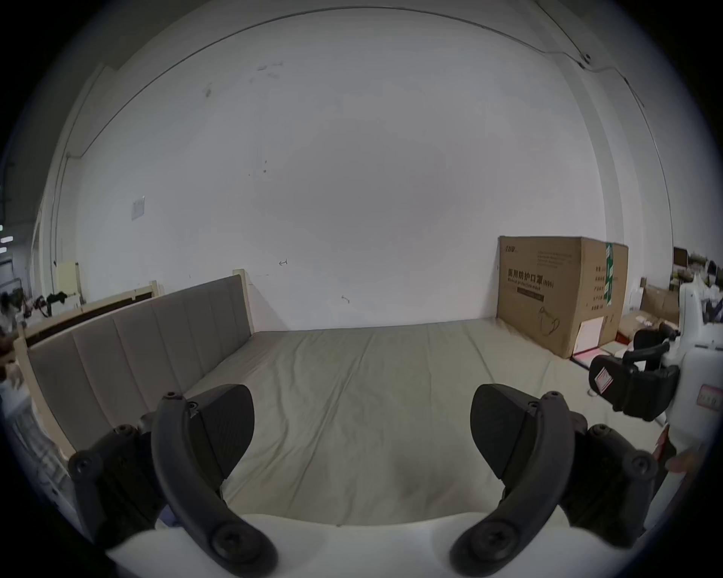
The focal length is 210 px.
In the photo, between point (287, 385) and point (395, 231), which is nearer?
point (287, 385)

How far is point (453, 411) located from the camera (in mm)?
487

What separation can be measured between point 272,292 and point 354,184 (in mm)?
750

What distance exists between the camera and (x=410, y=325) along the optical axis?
1155mm

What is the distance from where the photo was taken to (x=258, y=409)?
525 mm

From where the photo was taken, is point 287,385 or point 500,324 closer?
point 287,385

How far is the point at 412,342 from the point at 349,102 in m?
1.366

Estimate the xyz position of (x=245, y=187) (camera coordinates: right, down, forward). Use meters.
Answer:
(-0.678, -0.595, 1.039)

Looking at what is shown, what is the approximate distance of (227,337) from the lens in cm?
88.5

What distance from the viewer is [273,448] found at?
389 millimetres

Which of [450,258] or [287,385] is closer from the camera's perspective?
[287,385]

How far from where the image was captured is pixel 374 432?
44.9 centimetres

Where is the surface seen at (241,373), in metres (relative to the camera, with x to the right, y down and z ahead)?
(-0.469, 0.328, 0.712)

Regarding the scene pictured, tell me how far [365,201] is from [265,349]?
89.3 centimetres

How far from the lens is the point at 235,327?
973 millimetres

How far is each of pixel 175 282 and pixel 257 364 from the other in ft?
3.372

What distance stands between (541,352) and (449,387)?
496mm

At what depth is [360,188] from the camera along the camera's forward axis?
104.6 cm

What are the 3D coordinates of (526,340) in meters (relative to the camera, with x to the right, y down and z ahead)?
(0.771, 0.238, 0.796)

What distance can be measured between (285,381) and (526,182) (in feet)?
5.588

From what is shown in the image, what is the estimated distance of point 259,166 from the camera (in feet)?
3.327
